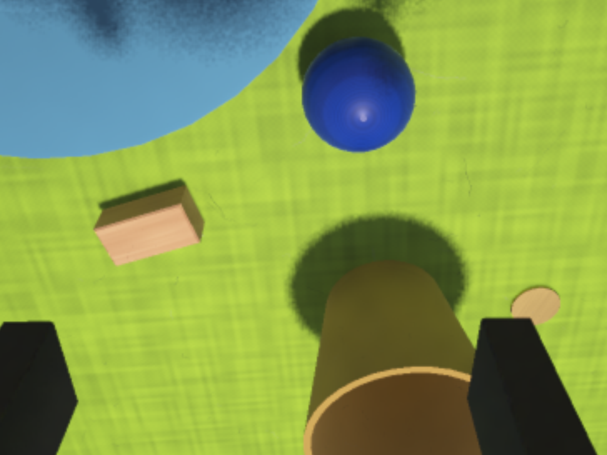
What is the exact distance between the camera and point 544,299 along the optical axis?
1.036 feet

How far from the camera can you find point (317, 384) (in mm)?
255

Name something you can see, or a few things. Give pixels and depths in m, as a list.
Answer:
- cup (394, 414): 0.303 m
- coin (536, 304): 0.318 m
- block (150, 225): 0.270 m
- ball (359, 94): 0.213 m

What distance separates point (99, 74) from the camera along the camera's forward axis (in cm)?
23.8

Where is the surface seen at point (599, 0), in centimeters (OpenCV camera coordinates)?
(11.4, -8.7, 23.5)

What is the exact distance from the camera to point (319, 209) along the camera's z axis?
287mm

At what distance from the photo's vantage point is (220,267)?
305 mm

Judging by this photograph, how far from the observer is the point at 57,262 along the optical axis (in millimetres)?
302

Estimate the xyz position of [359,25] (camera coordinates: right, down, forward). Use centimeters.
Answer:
(2.2, -7.8, 24.0)

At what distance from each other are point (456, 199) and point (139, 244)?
0.14 m

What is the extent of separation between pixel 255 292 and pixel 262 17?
142 mm

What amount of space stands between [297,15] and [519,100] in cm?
10.3

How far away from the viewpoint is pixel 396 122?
221mm

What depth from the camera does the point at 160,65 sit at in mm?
235
